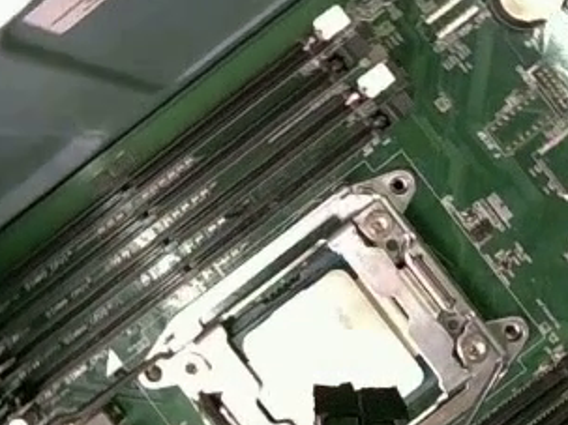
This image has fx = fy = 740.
Estimate the distance from the camera to the cover @ (417, 278). Answer: about 0.220 m
Give the depth of the cpu @ (317, 330) relative to the camera. Answer: about 0.221 m
What depth would a depth sensor at the camera report for the point at (255, 218)? Answer: about 0.225 m
At what distance from the camera does the point at (0, 315) appear? Answer: about 0.232 m
